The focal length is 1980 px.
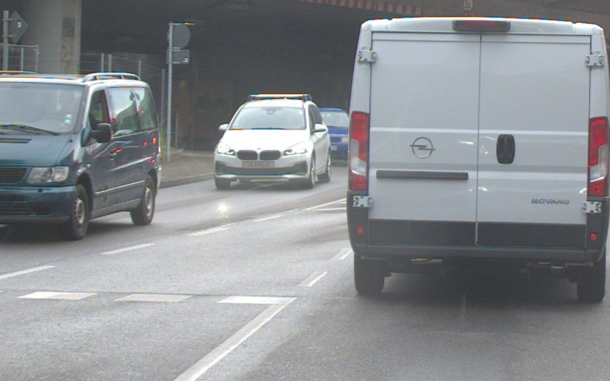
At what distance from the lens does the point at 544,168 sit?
14.9 meters

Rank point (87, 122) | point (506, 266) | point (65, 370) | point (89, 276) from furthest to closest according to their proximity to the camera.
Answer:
point (87, 122)
point (89, 276)
point (506, 266)
point (65, 370)

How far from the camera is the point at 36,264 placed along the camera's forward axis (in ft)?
61.8

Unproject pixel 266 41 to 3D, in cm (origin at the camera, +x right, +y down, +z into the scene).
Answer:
(-148, -564, 7566)

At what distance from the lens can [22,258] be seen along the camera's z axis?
63.8 feet

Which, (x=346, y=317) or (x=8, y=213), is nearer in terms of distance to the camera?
(x=346, y=317)

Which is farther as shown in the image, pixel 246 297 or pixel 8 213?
pixel 8 213

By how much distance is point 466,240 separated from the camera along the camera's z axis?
15.0 m

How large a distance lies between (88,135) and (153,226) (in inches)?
103

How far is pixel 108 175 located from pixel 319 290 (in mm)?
7810

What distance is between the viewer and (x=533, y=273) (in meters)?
14.9

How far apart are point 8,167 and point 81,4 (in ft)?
101

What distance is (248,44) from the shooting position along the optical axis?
78.2 metres

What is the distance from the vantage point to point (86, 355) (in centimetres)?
1249

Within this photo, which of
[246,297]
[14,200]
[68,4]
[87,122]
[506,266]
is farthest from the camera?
[68,4]

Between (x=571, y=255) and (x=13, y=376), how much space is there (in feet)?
16.1

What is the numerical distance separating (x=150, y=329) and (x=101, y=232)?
868 centimetres

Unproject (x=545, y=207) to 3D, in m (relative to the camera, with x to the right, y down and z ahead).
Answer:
(1.81, 0.12, 14.86)

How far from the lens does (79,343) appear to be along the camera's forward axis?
13008mm

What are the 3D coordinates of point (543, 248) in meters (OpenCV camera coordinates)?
(1.80, 0.44, 14.93)

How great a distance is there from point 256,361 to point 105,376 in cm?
113

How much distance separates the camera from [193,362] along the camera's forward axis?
40.2ft

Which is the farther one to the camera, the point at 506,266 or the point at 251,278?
the point at 251,278
